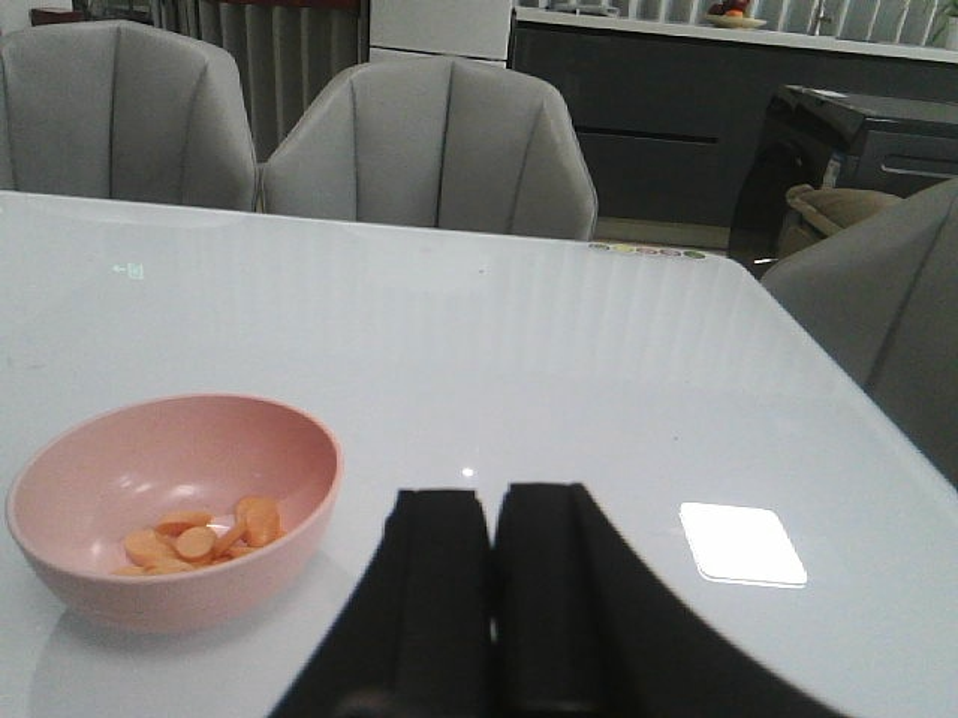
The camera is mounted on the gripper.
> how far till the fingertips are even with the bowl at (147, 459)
~22 cm
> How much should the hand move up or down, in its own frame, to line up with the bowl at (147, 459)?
11 cm down
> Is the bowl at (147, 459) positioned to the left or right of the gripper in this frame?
left
